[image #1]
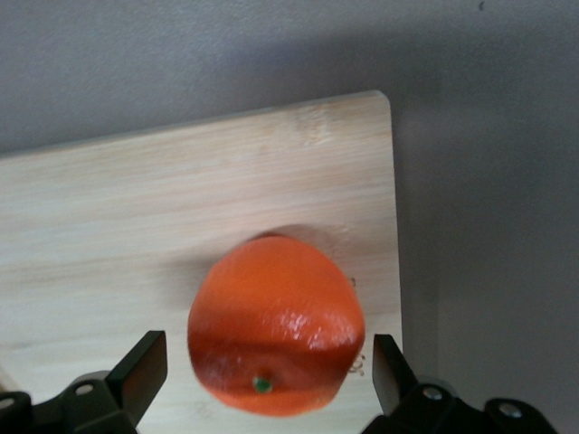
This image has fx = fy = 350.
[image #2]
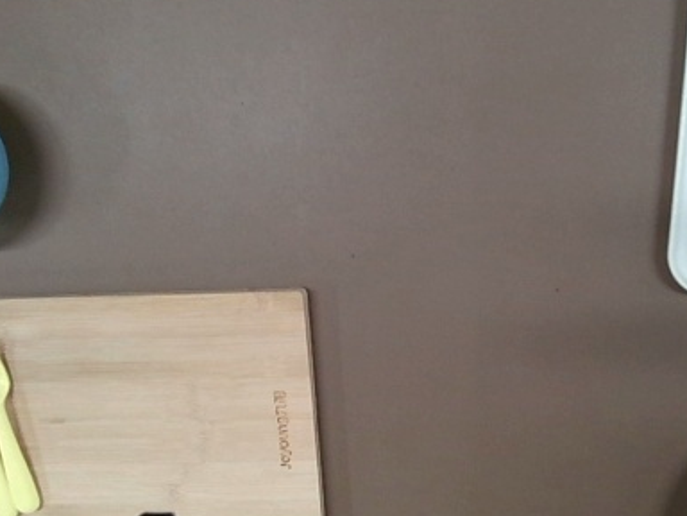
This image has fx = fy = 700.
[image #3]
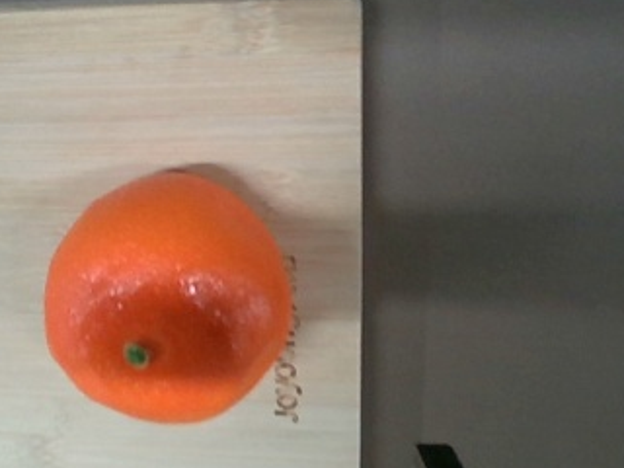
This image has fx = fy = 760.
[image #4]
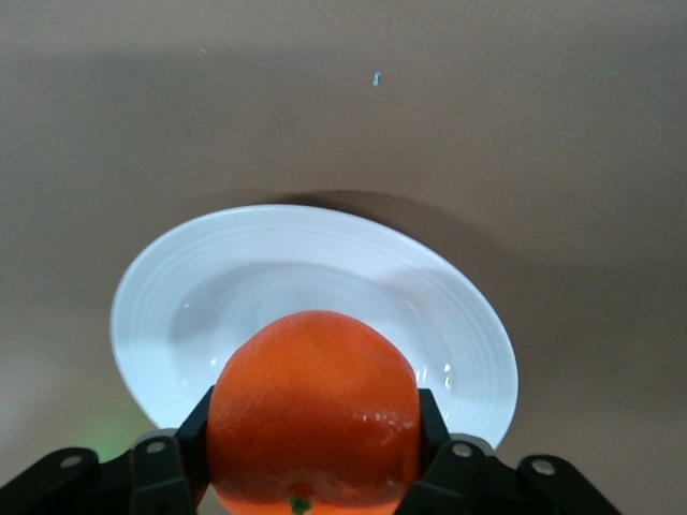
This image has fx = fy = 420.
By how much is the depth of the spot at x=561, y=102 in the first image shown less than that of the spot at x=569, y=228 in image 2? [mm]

387

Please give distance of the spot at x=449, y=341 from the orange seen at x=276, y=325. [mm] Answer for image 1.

134

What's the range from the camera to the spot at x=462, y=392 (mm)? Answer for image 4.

222

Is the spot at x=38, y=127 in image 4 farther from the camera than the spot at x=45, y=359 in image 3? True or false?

false

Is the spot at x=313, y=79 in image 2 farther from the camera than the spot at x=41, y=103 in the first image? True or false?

true

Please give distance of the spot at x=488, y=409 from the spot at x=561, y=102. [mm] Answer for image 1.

130

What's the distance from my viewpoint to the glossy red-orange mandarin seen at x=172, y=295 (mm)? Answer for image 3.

204

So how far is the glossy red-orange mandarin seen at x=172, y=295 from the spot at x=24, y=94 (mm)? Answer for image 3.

89

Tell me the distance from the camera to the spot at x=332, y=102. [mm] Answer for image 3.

233

